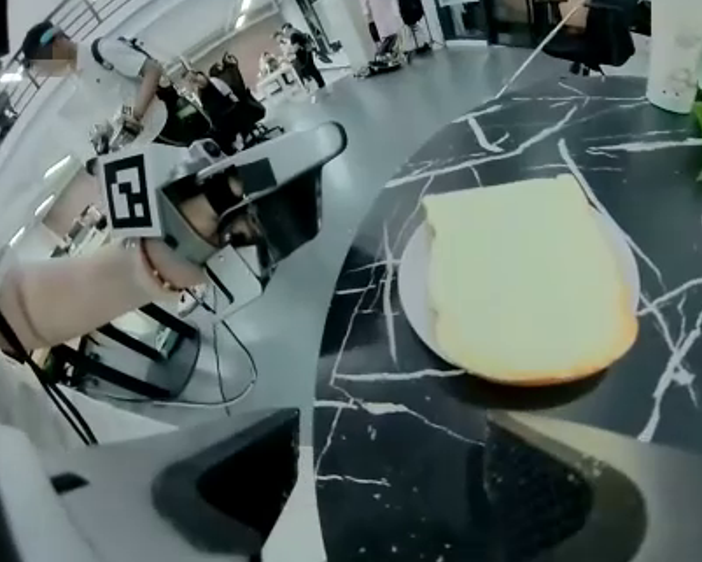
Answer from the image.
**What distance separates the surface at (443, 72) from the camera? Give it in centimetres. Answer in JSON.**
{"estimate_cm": 230.0}

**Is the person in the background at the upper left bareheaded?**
No, that person is wearing a cap.

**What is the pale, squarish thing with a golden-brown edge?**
A slice of bread

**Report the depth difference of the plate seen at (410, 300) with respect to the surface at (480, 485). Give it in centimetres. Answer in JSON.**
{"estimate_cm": 6.9}

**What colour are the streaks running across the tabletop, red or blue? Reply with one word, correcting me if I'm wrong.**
White

